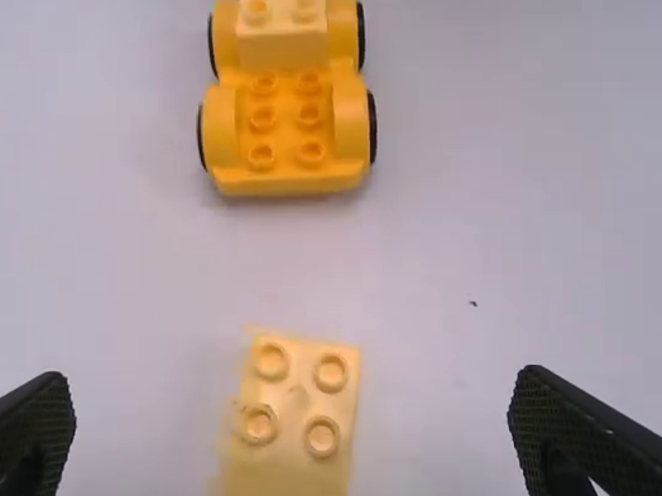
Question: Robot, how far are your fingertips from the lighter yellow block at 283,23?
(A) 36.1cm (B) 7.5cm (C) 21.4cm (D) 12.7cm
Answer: D

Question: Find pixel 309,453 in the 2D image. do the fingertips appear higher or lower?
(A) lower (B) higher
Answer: B

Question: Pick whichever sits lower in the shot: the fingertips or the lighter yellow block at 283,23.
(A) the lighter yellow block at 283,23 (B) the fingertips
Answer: B

